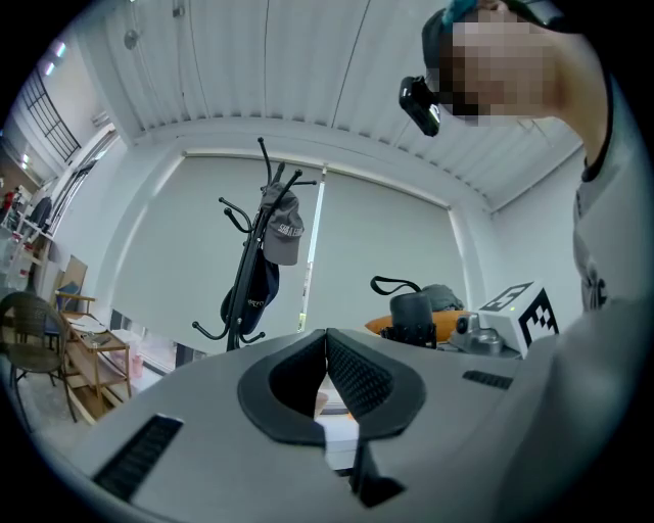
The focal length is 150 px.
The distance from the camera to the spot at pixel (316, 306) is 1.04 m.
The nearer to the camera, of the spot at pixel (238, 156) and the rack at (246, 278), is the rack at (246, 278).
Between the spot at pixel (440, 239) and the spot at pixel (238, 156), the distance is 2.48 m.
